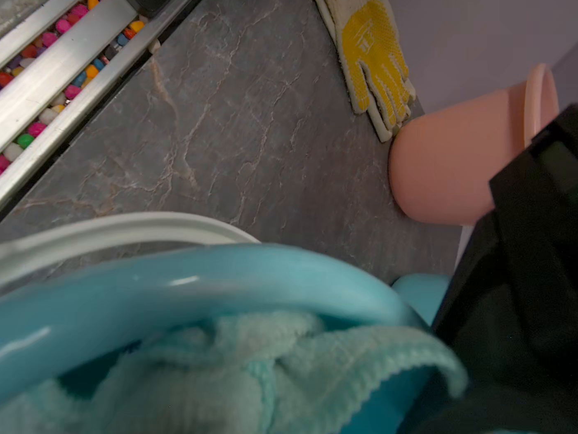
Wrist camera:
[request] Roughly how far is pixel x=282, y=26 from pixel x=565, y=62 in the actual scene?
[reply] roughly 47.3 cm
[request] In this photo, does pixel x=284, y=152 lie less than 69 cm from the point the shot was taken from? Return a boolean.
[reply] true
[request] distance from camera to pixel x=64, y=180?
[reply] Looks like 16.7 cm.
